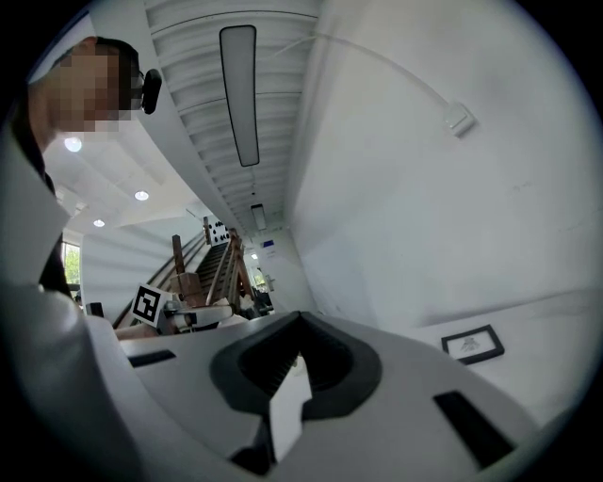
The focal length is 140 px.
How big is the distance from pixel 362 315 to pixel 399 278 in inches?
26.99

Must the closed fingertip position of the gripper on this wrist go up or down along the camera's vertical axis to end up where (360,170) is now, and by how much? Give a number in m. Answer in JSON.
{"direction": "up", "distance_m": 0.474}

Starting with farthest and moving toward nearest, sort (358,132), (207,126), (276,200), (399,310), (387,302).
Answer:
(276,200)
(207,126)
(387,302)
(399,310)
(358,132)

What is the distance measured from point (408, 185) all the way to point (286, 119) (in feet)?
4.979

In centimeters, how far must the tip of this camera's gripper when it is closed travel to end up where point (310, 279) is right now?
273.0

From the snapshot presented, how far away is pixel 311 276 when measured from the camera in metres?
2.587

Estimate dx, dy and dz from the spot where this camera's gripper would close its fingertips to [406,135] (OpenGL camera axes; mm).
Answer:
(433, 492, -322)

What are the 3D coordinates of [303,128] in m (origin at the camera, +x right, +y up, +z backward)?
(0.005, 1.167, -1.249)

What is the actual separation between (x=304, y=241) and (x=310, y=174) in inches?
46.90

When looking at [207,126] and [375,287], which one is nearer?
[375,287]

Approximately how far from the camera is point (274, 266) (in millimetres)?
2942

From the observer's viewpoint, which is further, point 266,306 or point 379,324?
point 266,306

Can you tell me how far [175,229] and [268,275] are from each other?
279.4 cm

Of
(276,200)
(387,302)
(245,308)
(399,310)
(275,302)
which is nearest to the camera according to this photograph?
(399,310)

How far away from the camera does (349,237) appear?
111.0 centimetres

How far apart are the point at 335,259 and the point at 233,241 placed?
7.342ft

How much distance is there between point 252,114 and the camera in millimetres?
826

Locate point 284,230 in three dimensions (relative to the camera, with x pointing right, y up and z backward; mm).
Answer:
(-436, 244, -3187)

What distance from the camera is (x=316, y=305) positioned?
286.0cm

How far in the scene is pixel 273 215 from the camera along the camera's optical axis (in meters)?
3.701

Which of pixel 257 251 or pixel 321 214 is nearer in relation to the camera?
pixel 321 214

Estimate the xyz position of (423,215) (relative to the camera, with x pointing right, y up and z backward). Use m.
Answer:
(0.504, 0.109, -0.488)

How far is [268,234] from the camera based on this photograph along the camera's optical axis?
3.109 m

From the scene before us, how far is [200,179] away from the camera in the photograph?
1395 millimetres

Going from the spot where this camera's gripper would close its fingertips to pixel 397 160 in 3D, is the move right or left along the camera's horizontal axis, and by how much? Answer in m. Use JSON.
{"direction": "right", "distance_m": 0.430}

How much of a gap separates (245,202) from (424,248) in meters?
2.853

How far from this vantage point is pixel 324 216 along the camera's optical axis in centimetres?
143.5
